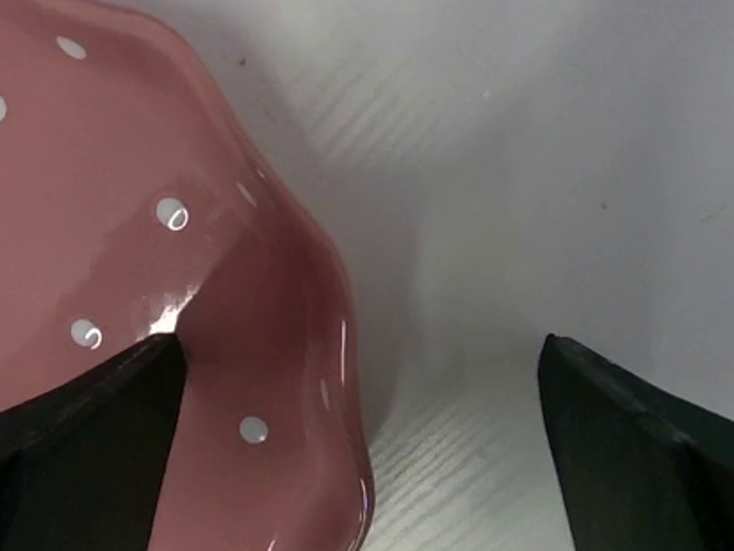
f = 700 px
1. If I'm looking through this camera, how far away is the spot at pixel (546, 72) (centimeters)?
13.9 centimetres
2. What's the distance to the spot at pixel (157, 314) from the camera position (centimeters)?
15.3 centimetres
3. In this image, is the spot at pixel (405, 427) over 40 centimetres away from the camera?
no
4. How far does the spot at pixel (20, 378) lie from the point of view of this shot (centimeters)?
16.1 centimetres
